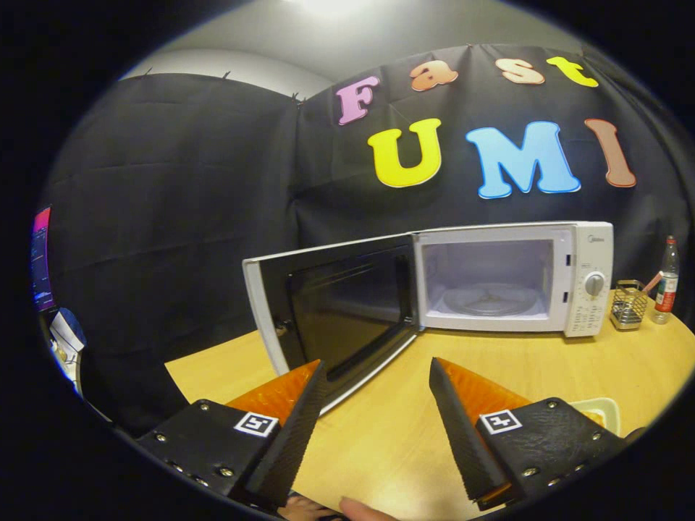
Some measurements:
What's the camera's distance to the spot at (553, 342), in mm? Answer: 288
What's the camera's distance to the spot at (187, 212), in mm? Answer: 761
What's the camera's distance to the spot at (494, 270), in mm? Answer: 552
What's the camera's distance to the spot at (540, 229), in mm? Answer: 289
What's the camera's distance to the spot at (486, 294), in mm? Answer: 504
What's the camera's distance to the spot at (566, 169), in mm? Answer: 425
